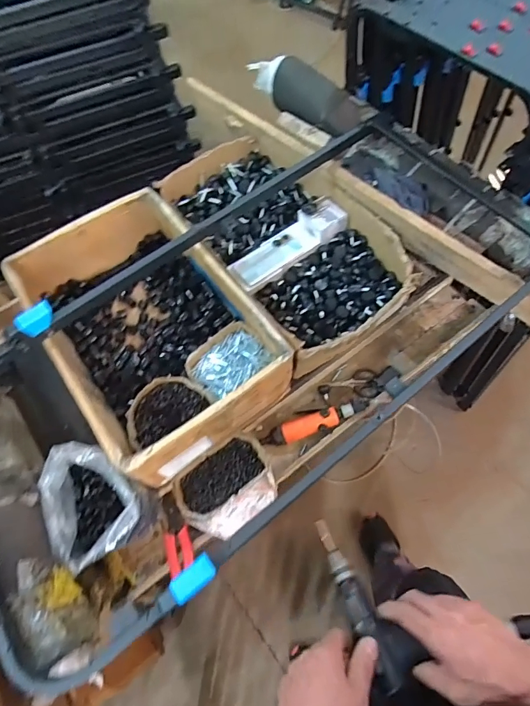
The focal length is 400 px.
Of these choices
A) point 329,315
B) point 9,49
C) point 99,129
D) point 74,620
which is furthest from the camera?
point 99,129

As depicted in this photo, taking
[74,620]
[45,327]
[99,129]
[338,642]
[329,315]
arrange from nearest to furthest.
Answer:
1. [338,642]
2. [74,620]
3. [45,327]
4. [329,315]
5. [99,129]

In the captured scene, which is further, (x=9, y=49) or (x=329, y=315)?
(x=9, y=49)

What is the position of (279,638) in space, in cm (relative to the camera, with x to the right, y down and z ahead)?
(4.5, 88.6, 124.3)

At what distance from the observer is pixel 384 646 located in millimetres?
495

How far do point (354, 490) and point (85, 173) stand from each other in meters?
1.488

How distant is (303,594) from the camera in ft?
4.214

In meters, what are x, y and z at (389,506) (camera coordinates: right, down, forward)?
(0.437, 0.540, 1.407)

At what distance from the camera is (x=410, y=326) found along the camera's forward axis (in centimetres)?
96.7

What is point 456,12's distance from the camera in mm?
779

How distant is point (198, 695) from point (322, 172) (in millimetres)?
1483

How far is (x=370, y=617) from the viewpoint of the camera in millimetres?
520

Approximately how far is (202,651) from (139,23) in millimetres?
1898

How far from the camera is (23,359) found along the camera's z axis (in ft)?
2.887

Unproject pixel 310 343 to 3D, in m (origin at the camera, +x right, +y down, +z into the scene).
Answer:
(0.093, -0.021, 0.830)

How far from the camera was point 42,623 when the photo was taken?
0.531 metres

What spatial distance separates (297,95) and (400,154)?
361 mm

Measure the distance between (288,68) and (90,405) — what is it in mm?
987

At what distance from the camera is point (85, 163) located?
143.0 cm

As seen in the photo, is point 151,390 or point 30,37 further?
point 30,37

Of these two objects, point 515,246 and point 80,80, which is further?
point 80,80

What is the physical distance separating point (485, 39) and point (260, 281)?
60.2cm

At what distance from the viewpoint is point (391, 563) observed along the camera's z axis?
3.768 feet
